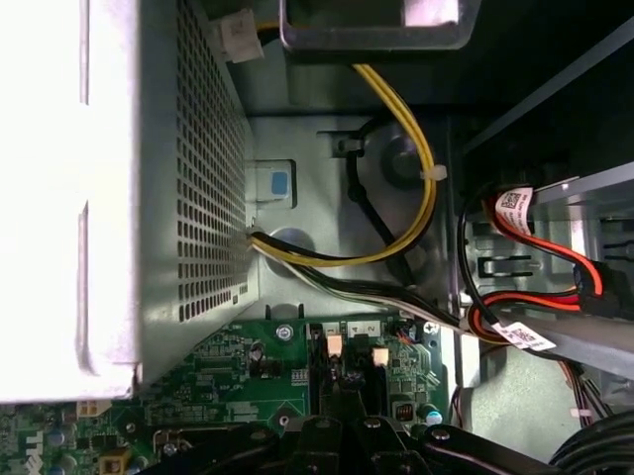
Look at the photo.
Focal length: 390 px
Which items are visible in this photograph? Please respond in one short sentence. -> The photograph shows a perforated metal box, a green circuit board, bundles of coloured cables with white labels, and a black gripper inside a metal case.
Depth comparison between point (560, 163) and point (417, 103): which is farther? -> point (417, 103)
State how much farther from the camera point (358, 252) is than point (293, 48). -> roughly 149 millimeters
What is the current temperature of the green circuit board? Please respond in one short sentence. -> The temperature of the circuit board cannot be determined from the photograph.
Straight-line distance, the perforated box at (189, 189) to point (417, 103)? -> roughly 151 millimeters
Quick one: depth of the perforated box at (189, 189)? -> roughly 86 millimeters
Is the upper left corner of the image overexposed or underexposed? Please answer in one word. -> Overexposed
